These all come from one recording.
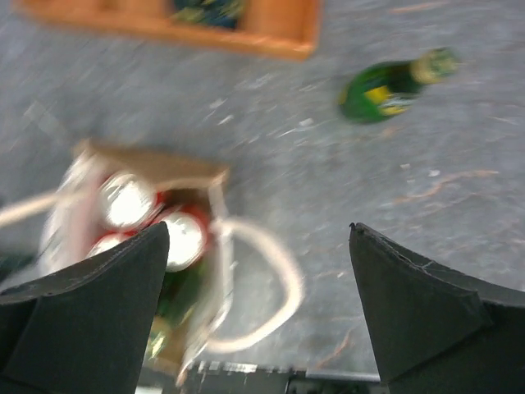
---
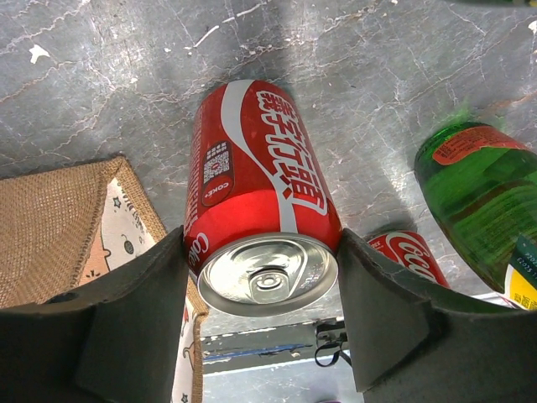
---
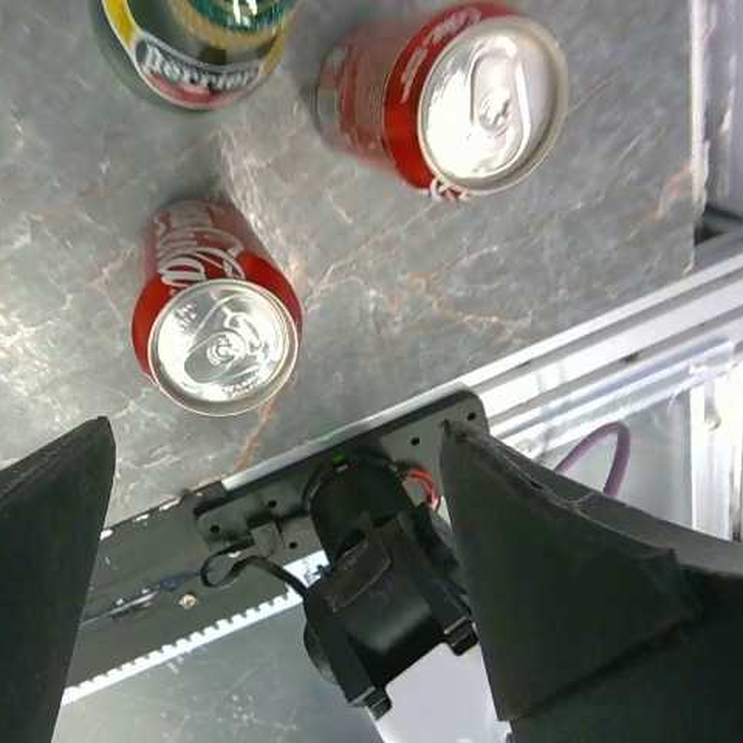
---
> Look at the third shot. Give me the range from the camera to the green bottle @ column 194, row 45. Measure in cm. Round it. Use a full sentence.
The distance from the camera to the green bottle @ column 194, row 45 is 16cm.
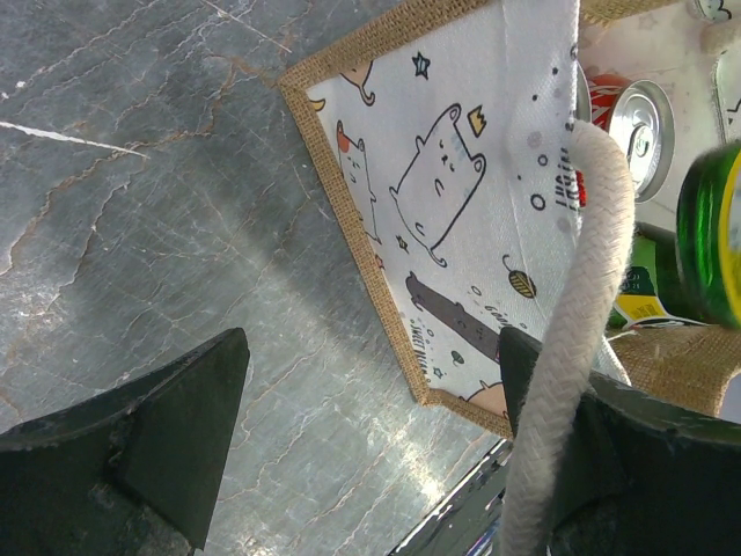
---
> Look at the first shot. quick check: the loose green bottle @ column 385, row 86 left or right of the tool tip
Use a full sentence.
To center on the loose green bottle @ column 385, row 86, the arm must translate right.
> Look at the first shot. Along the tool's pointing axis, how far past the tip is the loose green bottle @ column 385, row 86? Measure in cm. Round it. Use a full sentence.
The gripper's remaining advance to be level with the loose green bottle @ column 385, row 86 is 21cm.
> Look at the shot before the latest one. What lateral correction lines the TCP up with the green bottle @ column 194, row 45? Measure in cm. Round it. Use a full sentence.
The lateral shift required before the jaws line up with the green bottle @ column 194, row 45 is 2cm to the left.
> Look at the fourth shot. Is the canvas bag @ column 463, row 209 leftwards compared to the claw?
No.
